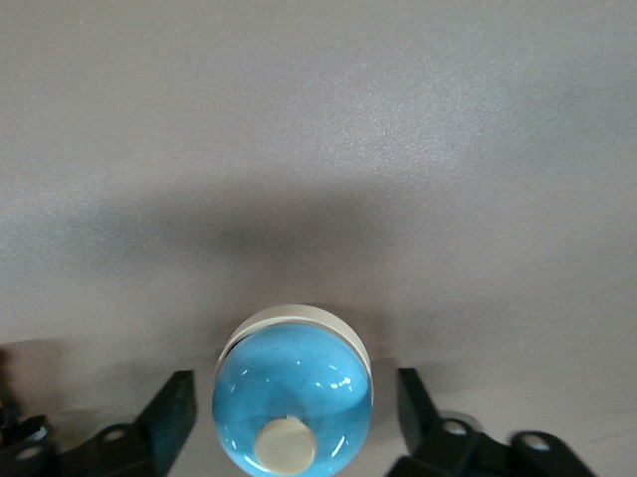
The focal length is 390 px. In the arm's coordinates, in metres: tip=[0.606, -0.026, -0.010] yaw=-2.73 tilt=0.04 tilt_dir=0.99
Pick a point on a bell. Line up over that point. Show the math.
Bell: at (294, 391)
Going straight down, the gripper lands at: (295, 380)
Error right in the picture ≈ 0.003 m
Error up in the picture ≈ 0.017 m (as if seen from straight overhead; perspective puts the point's pixel below the landing spot)
Picture right, in the arm's axes = (cos(yaw), sin(yaw)) = (cos(-2.73), sin(-2.73)) = (-0.916, -0.400)
Picture up, in the arm's axes = (-sin(yaw), cos(yaw)) = (0.400, -0.916)
Move = error right × picture right + error up × picture up = 0.003 × (-0.916, -0.400) + 0.017 × (0.400, -0.916) = (0.004, -0.017) m
Goal = tip + move = (0.606, -0.026) + (0.004, -0.017) = (0.610, -0.043) m
Distance to move = √(0.004² + (-0.017)²) = 0.017 m
Already lined up (within 0.02 m)? 0.017 < 0.02, so yes
